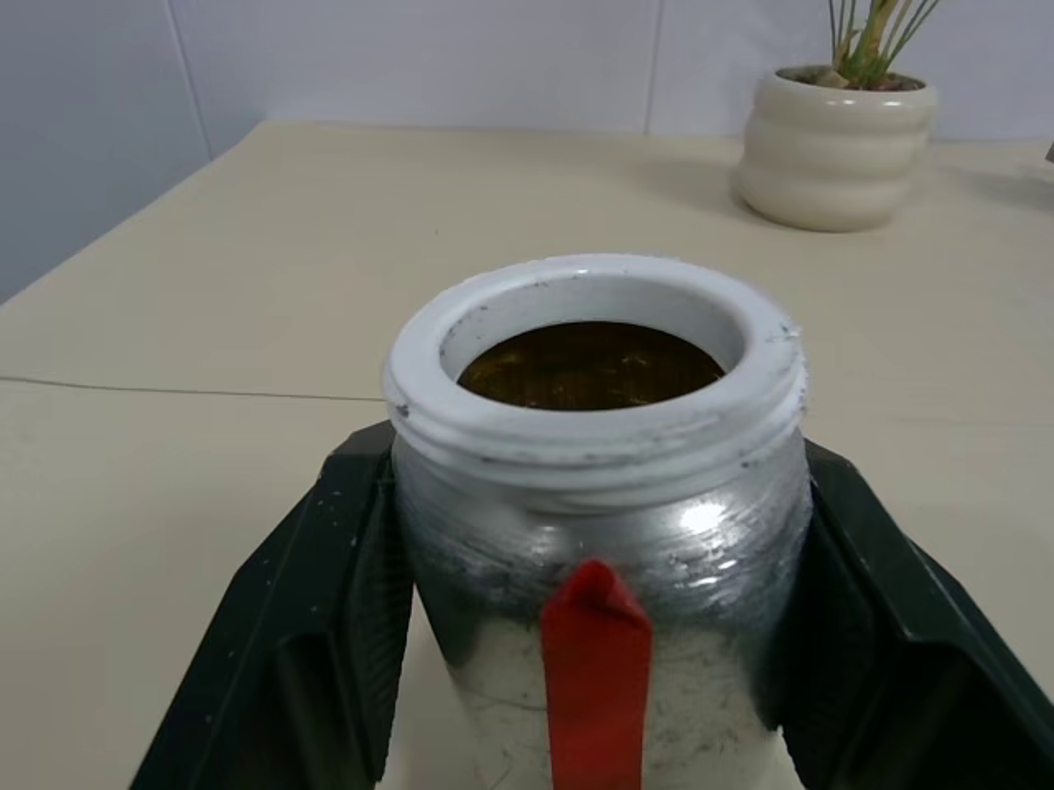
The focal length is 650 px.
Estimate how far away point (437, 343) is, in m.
0.07
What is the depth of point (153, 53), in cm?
60.0
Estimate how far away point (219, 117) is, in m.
0.63
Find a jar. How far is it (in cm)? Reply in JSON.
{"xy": [679, 489], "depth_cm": 5.7}
